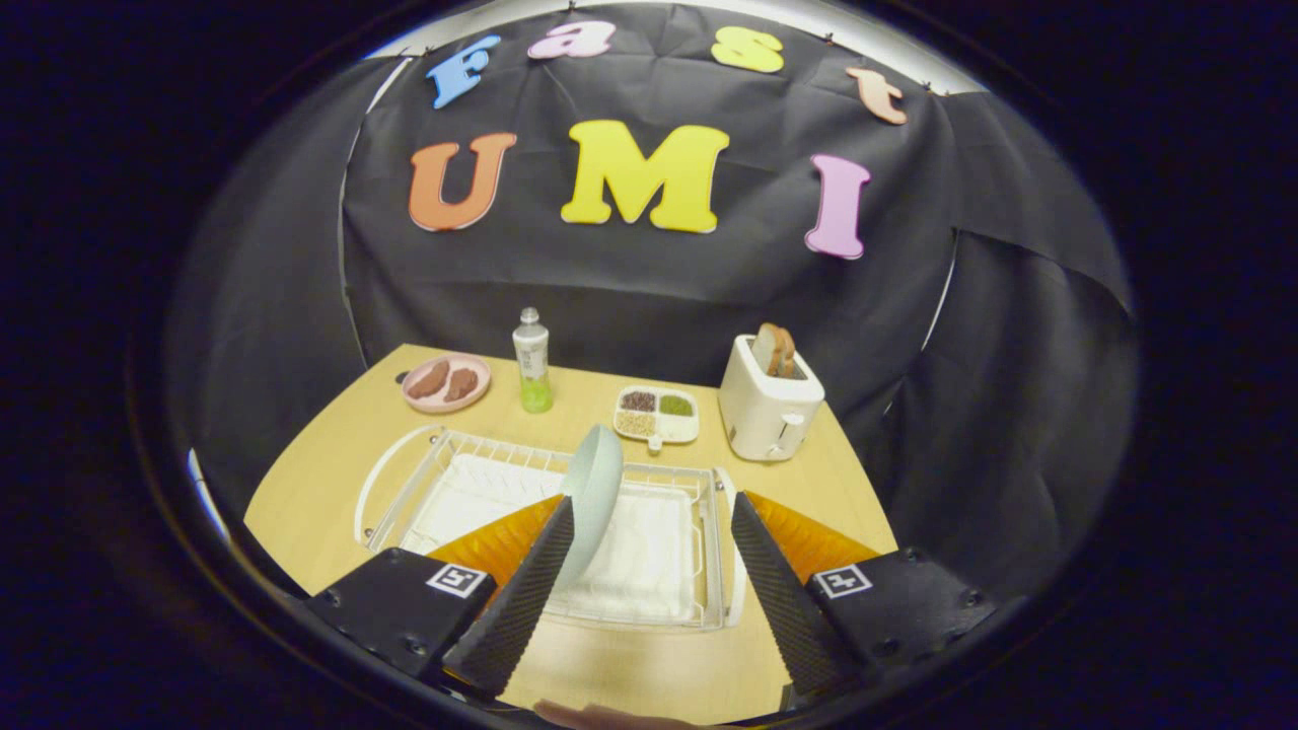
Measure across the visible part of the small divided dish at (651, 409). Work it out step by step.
True span ≈ 16.4 cm
Opposite edges: (615, 409), (697, 419)
Apparent span = √((697 - 615)² + (419 - 409)²) = 83 px
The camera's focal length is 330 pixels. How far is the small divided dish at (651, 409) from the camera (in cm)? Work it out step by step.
Depth = focal length × true span / apparent span = 330 × 16.4 / 83 = 65.2 cm
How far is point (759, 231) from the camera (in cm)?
65.8
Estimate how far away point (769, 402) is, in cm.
48.3
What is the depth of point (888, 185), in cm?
54.0
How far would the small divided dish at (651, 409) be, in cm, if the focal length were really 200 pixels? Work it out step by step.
Depth = focal length × true span / apparent span = 200 × 16.4 / 83 = 39.5 cm
